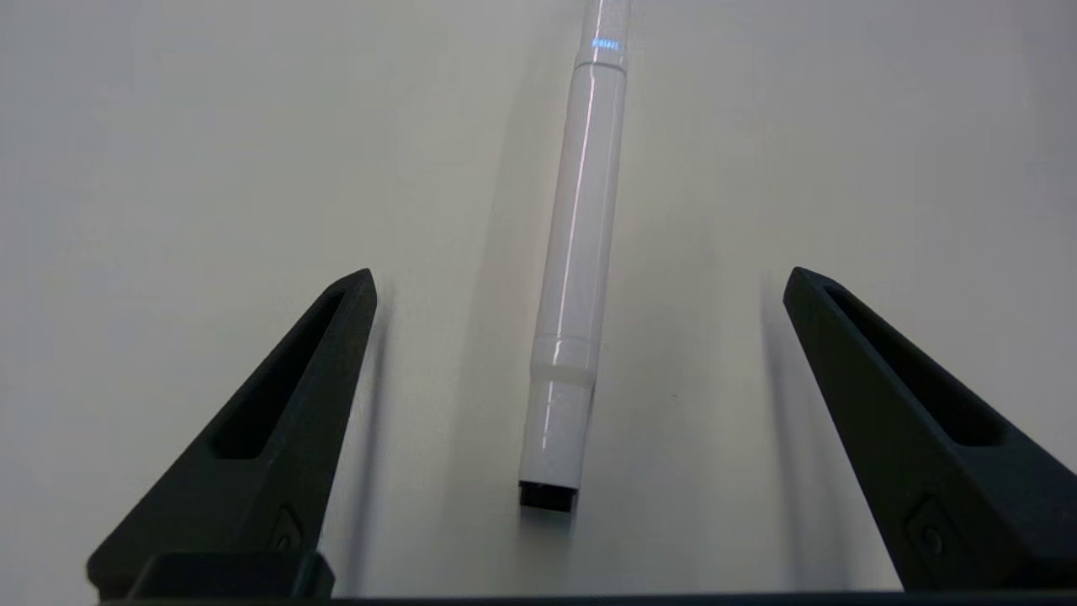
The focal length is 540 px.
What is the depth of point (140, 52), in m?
0.17
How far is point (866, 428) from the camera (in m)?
0.09
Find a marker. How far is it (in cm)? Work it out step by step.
Position in the image: (576, 252)
Edges: (547, 250), (609, 257)
Size in pixels = sqrt((609 - 547)^2 + (257 - 250)^2) = 62 px
Real size ≈ 1.6 cm
Distance from the camera = focal length * real size / size in pixels = 540 * 1.6 / 62 = 13.9 cm
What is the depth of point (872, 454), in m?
0.09
